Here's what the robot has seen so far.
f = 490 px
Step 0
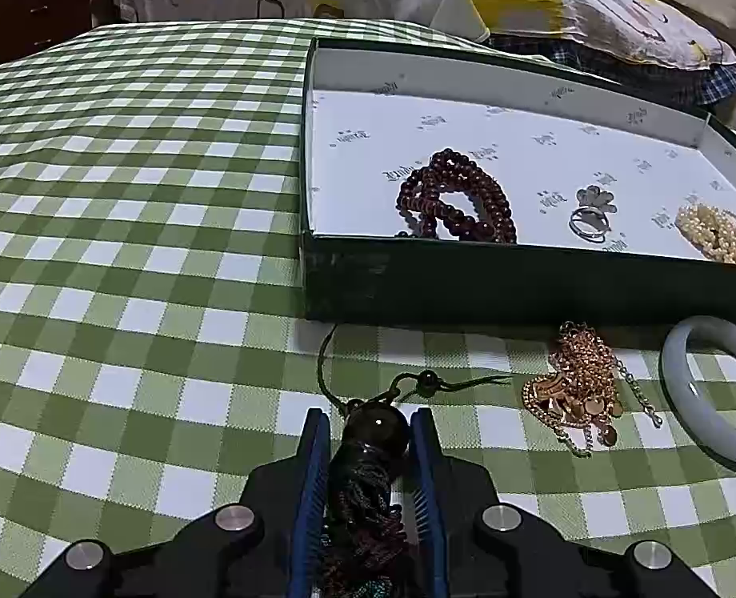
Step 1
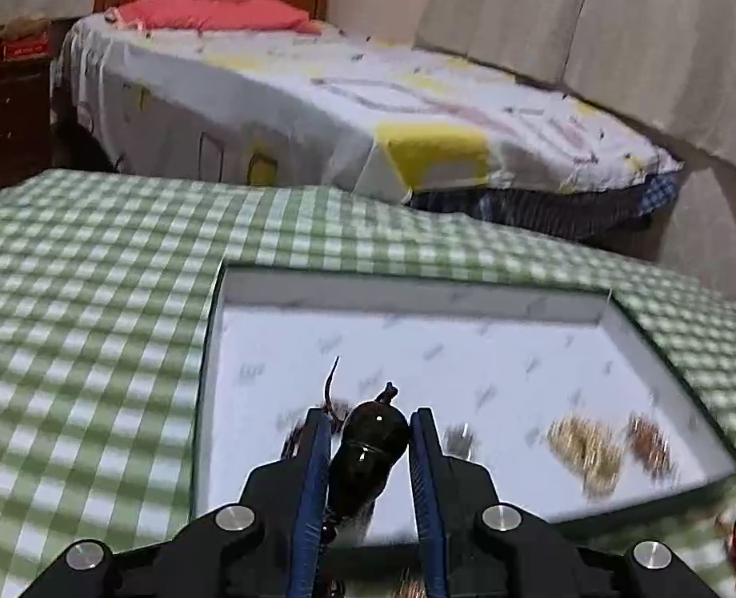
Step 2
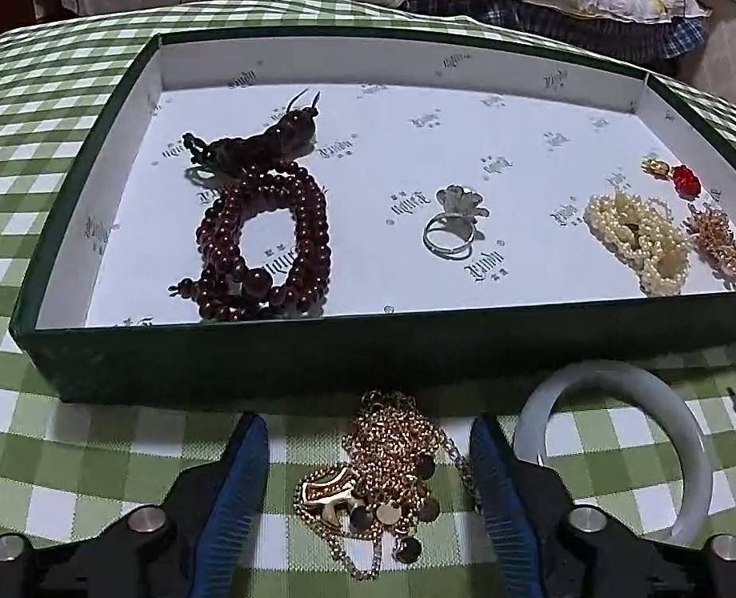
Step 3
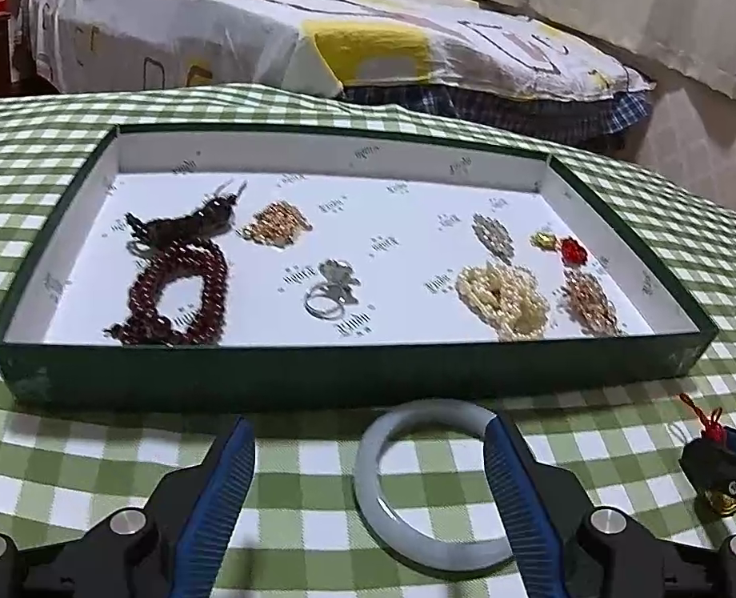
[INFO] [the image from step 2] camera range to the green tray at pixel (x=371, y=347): 5 inches
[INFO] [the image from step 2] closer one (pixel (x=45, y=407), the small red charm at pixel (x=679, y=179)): pixel (x=45, y=407)
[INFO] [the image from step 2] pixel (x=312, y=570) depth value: 4 inches
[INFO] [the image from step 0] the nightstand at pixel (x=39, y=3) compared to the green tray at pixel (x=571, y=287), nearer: the green tray
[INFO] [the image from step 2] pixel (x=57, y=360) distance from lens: 4 inches
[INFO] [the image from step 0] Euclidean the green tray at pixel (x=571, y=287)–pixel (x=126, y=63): 14 inches
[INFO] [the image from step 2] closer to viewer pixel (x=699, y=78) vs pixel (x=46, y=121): pixel (x=46, y=121)
